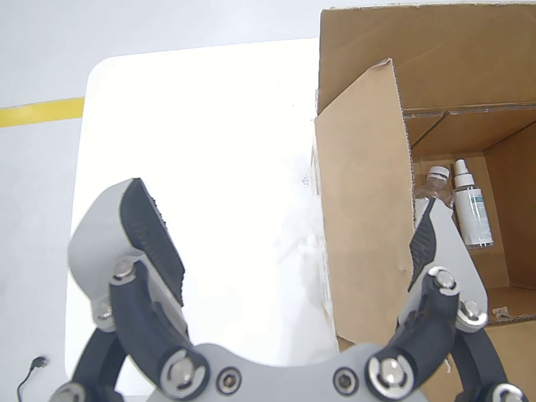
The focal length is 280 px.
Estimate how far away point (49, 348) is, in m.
0.959
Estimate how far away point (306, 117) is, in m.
0.491
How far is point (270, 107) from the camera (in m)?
0.494
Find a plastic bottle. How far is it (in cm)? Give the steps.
Pixel: (468, 198)
Edges: (459, 159), (479, 246)
Apparent size = √((479 - 459)² + (246 - 159)²) = 89 px
Physical size ≈ 13.7 cm
Distance from the camera = focal length × physical size / apparent size = 280 × 13.7 / 89 = 43.1 cm
